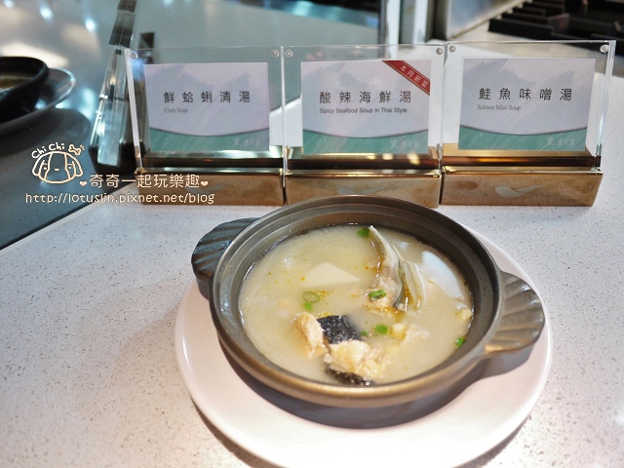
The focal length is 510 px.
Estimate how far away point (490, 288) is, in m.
0.268
